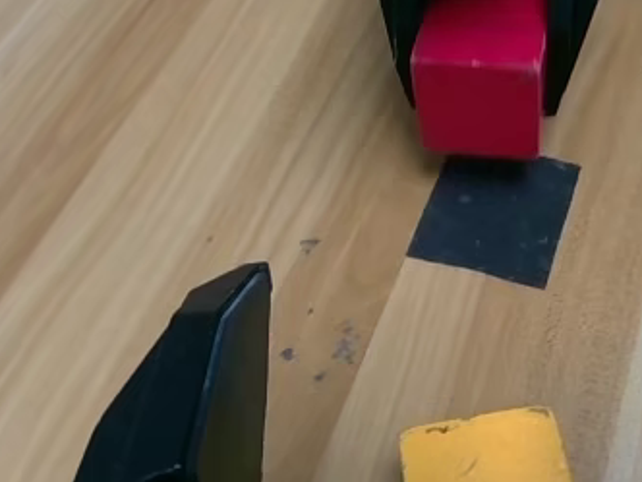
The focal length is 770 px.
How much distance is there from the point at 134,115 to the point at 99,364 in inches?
4.57

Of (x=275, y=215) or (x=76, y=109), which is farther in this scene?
(x=76, y=109)

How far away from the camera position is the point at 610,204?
25.9cm

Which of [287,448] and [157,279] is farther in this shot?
[157,279]

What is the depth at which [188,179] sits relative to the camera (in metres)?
0.31

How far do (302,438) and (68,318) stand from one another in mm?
101

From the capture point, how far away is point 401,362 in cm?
24.4

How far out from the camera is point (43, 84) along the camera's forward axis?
0.35 m

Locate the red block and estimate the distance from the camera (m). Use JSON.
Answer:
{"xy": [478, 78], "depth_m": 0.235}

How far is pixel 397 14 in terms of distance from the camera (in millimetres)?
251

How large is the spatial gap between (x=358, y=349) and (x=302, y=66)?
138 millimetres

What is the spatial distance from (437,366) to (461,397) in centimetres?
1.3

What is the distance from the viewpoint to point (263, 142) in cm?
31.1

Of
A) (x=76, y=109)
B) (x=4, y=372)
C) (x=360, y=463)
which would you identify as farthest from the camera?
(x=76, y=109)

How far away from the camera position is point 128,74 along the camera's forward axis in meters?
0.35

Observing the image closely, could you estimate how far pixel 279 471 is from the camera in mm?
233

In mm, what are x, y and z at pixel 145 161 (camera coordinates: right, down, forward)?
(-70, -32, 317)

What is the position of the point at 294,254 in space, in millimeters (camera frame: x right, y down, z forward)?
(-9, 5, 276)
